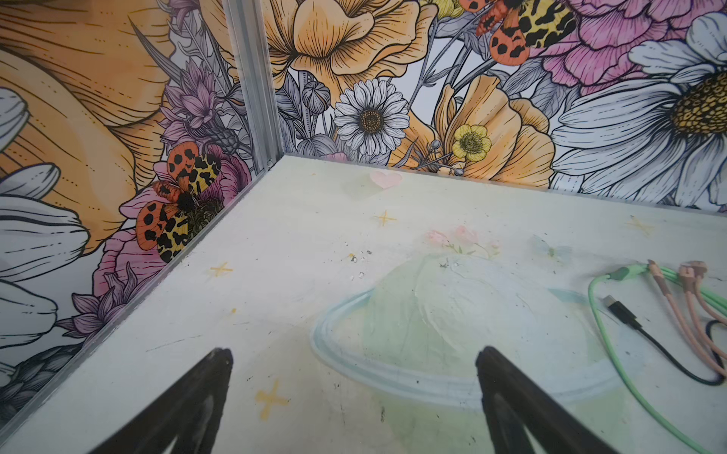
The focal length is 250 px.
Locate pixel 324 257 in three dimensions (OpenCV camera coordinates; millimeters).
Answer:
(-33, 40, 281)

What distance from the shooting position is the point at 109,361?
19.6cm

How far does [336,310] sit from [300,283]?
47 millimetres

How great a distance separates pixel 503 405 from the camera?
3.25 inches

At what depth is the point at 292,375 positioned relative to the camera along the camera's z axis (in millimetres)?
193

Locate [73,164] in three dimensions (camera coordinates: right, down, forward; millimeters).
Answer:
(-244, -44, 221)

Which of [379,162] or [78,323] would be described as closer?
[78,323]

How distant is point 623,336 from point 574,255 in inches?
3.53

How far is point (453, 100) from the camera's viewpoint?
389 millimetres

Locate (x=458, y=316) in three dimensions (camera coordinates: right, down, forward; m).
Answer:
(0.094, 0.083, 0.230)

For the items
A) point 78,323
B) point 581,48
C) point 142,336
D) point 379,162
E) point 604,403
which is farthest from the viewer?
point 379,162

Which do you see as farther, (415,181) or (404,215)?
(415,181)

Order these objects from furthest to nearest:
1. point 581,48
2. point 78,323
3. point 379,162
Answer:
point 379,162, point 581,48, point 78,323

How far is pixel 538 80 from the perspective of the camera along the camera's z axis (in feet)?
1.145

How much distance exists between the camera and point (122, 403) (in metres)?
0.178

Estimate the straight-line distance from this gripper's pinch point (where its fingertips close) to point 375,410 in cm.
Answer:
11.1

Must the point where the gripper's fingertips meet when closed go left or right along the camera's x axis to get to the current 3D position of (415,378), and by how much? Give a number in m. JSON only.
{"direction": "right", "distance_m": 0.046}

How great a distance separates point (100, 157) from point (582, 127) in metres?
0.585

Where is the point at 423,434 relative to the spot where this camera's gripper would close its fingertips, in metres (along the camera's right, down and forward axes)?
(0.046, 0.081, 0.073)

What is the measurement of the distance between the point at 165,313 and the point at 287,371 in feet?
0.413

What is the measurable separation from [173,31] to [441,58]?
0.338 metres

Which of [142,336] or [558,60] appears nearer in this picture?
[142,336]

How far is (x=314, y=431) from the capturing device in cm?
16.7

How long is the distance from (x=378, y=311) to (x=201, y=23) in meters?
0.391

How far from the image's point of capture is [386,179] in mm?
405

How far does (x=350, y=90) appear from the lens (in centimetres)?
41.9

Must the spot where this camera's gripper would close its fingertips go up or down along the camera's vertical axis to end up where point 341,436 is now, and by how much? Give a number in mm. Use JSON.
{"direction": "down", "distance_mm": 81}
